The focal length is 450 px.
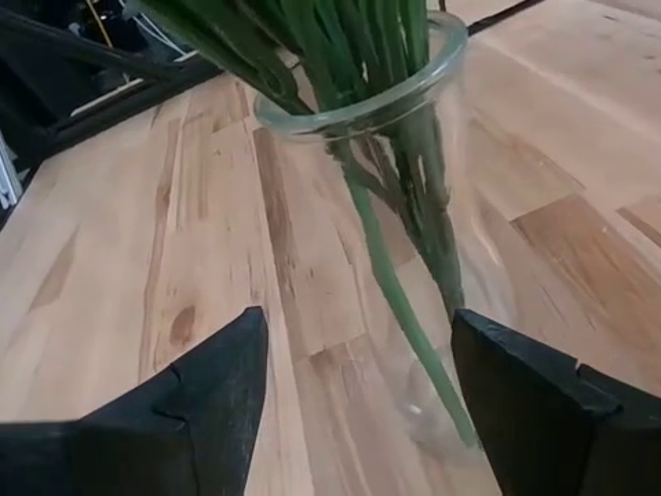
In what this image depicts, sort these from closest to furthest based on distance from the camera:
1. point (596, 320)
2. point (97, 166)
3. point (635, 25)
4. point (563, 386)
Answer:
point (563, 386), point (596, 320), point (635, 25), point (97, 166)

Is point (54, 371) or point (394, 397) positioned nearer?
point (394, 397)

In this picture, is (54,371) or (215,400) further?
(54,371)

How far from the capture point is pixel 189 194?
1.288ft

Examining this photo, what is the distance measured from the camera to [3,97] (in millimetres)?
579

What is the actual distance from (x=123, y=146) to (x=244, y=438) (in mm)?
546

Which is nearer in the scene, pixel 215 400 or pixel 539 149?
pixel 215 400

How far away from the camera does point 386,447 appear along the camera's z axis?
17.9 cm

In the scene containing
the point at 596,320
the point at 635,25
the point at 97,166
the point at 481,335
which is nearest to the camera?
the point at 481,335

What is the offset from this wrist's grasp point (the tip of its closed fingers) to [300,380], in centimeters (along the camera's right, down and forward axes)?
(-2.4, 4.6, 10.6)

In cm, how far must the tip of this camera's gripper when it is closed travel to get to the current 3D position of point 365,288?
13.4

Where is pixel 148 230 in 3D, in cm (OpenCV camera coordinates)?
(-15.4, -1.5, 37.5)

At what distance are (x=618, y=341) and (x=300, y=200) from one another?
21.3 centimetres

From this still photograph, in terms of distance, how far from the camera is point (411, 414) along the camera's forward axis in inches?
7.28

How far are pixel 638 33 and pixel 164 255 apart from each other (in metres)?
0.380

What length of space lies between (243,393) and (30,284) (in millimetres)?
391

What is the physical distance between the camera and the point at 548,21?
1.233 feet

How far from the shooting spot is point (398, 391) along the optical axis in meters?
0.194

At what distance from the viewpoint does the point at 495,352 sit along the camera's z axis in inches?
3.32

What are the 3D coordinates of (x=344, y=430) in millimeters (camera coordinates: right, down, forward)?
(6, 78, 190)

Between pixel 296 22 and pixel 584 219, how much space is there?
0.198 m

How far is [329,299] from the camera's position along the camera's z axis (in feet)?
0.809

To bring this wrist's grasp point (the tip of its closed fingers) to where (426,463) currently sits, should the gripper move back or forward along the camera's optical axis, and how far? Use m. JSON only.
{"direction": "forward", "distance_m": 0.060}

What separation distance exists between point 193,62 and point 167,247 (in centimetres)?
36.5

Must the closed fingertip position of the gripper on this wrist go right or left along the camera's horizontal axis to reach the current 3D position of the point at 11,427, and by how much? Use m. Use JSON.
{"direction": "left", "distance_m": 0.035}

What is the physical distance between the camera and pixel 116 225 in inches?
15.91

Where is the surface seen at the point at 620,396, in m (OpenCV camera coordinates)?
(0.042, 0.021, 0.064)
